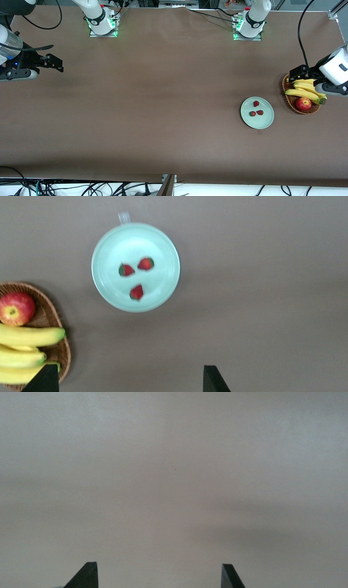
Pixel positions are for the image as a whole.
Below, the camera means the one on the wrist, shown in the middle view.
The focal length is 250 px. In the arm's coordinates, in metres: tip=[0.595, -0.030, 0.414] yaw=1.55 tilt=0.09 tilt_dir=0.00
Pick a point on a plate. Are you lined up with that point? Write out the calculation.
Plate: pixel (162, 290)
Going straight down, the gripper lands at: (142, 272)
Offset right in the image ~ 0.045 m
Offset up in the image ~ -0.042 m
Image right, in the arm's axes = (cos(yaw), sin(yaw)) = (cos(1.55), sin(1.55)) = (0.021, 1.000)
Image up, in the arm's axes = (-sin(yaw), cos(yaw)) = (-1.000, 0.021)
Move = offset right * image right + offset up * image up = 0.045 * (0.021, 1.000) + (-0.042) * (-1.000, 0.021) = (0.043, 0.044) m
New position = tip + move = (0.595, -0.030) + (0.043, 0.044) = (0.638, 0.014) m
Length of the move = sqrt(0.043**2 + 0.044**2) = 0.062 m
Lined up (within 0.02 m)? 0.062 >= 0.02, so no
